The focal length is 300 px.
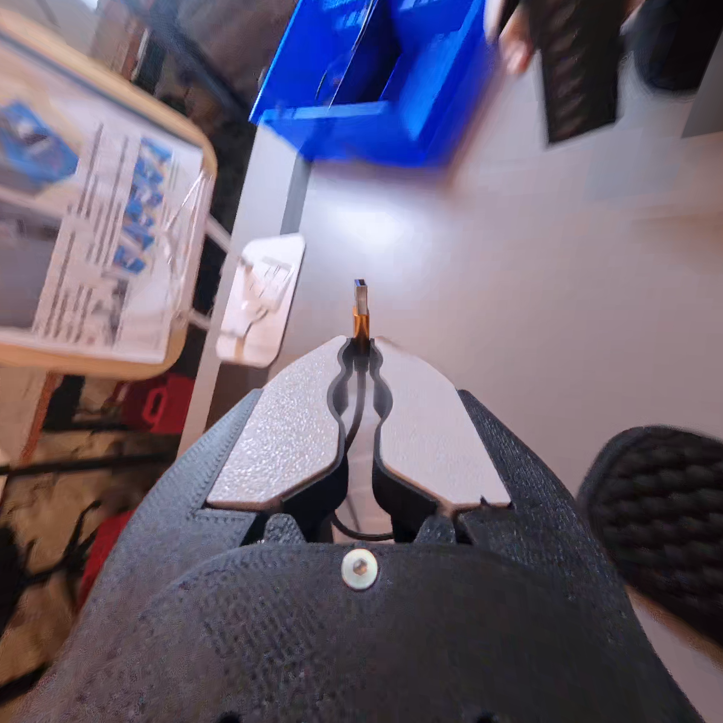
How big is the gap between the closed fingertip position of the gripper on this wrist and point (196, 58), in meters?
2.67

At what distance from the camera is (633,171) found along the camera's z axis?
0.29 metres

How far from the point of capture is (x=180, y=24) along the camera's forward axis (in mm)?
3226

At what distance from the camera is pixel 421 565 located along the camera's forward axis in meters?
0.05

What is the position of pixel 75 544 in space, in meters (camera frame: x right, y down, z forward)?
(-1.858, 1.187, 1.970)

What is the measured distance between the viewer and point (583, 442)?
27.3 cm

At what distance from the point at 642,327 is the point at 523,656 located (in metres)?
0.33

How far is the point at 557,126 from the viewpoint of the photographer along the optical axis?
252mm

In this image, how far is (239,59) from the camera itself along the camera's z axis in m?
2.42

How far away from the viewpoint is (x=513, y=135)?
36.0 cm

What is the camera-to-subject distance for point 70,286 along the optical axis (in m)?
0.31

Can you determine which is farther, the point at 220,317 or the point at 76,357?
the point at 220,317

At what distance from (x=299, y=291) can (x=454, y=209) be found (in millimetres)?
258

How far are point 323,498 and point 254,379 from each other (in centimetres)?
47.3

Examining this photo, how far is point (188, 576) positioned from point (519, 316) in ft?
1.13

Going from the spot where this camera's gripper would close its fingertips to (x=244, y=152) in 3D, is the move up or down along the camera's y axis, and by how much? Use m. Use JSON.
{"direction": "up", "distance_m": 1.433}

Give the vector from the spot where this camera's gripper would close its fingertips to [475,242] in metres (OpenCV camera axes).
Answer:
(0.135, -0.132, 0.216)

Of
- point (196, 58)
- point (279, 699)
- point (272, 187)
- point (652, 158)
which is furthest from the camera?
point (196, 58)

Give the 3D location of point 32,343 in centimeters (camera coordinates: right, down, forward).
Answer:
(-31.4, -1.7, 29.0)

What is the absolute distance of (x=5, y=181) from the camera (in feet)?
0.95

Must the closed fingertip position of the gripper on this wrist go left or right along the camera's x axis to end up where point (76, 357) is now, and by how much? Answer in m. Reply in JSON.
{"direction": "left", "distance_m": 0.291}

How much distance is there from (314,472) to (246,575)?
0.95 inches

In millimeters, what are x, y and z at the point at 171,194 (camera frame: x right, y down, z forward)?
(-238, -208, 380)

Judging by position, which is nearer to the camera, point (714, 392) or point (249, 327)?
point (714, 392)

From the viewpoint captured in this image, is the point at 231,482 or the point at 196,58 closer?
the point at 231,482

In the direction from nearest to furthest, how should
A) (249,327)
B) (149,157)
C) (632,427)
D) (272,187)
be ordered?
(632,427)
(149,157)
(249,327)
(272,187)

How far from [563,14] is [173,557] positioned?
34.8cm
